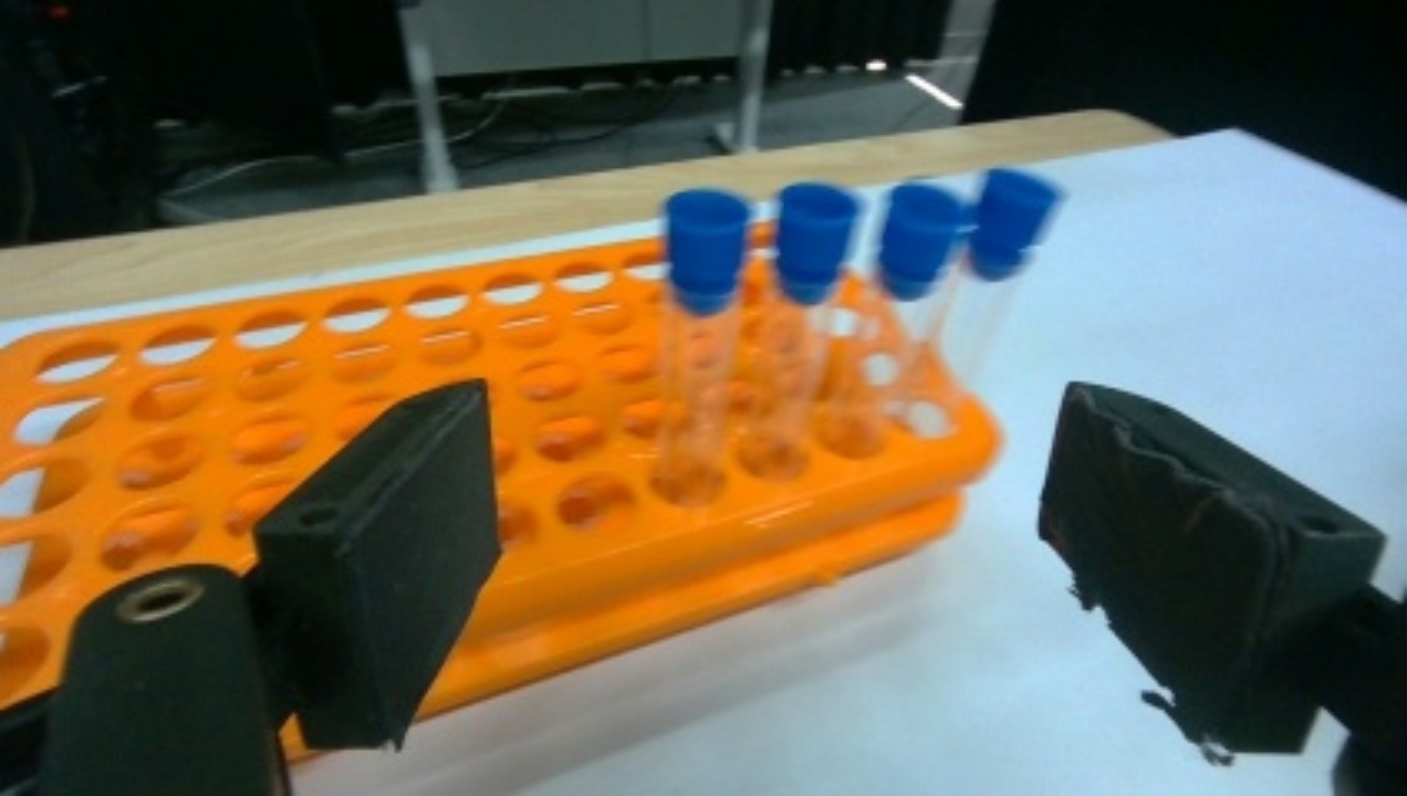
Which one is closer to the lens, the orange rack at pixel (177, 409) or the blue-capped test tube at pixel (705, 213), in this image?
blue-capped test tube
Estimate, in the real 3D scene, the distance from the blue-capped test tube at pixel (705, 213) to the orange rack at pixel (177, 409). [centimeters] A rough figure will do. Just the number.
15
